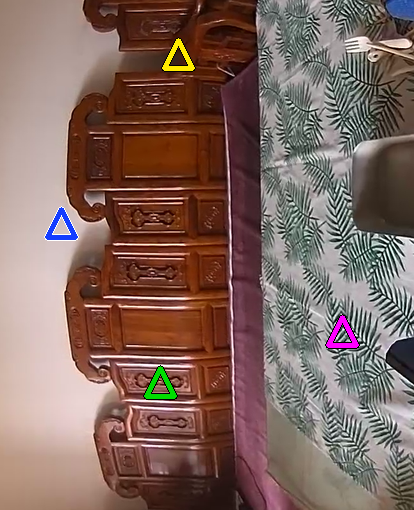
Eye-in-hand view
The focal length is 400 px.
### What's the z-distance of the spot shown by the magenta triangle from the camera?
About 0.65 meters

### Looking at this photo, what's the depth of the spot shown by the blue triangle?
About 1.58 meters

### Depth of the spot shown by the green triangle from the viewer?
About 1.68 meters

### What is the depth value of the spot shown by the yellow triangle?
About 1.54 meters

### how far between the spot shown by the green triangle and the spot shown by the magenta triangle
About 1.21 meters

